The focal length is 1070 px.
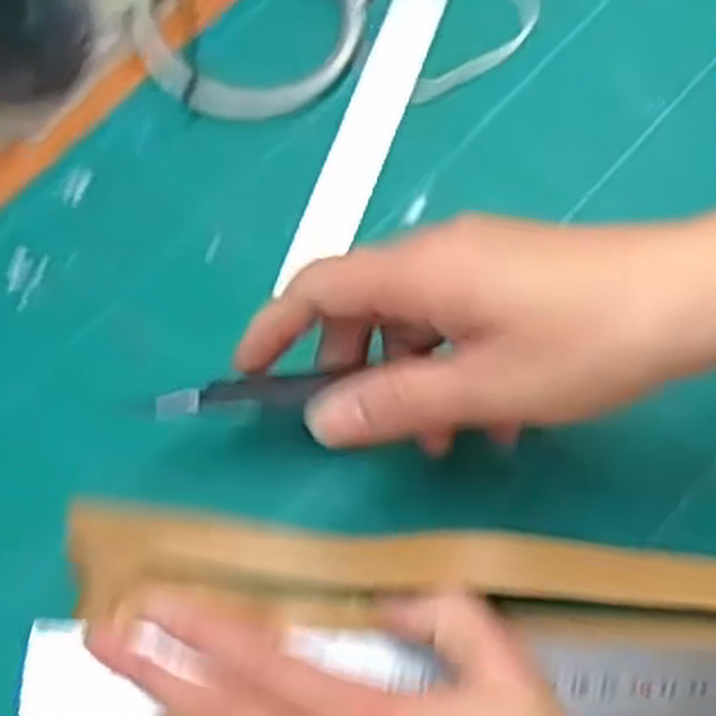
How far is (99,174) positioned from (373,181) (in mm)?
103

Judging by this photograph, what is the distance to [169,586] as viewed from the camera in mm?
350

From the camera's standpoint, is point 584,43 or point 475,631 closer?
point 475,631

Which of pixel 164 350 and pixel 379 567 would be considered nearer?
pixel 379 567

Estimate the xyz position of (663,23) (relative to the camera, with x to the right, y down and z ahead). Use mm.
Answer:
(124, -135, 447)

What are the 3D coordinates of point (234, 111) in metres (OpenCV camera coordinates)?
(-0.047, -0.094, 0.425)

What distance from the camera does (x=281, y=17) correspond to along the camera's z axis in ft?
1.447

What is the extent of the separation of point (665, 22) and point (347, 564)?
0.854 feet

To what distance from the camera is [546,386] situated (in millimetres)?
286

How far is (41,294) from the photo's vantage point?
399 millimetres

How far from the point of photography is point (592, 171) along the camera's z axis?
420mm

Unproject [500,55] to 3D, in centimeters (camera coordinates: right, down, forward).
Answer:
(5.7, -11.8, 43.5)

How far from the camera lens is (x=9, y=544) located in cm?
36.6

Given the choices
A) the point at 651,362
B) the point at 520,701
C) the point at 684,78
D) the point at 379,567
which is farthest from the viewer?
the point at 684,78

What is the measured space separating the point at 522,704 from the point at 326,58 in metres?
0.257

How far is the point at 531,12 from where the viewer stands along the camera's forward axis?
1.453ft

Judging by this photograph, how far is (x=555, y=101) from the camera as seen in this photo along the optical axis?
432mm

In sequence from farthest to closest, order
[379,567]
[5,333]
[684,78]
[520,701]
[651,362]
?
[684,78], [5,333], [379,567], [520,701], [651,362]

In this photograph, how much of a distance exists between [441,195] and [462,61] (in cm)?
5.8

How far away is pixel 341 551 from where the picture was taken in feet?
1.167

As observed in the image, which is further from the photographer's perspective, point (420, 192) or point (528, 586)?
point (420, 192)

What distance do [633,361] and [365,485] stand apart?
12.4cm

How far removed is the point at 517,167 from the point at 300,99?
8.8 cm
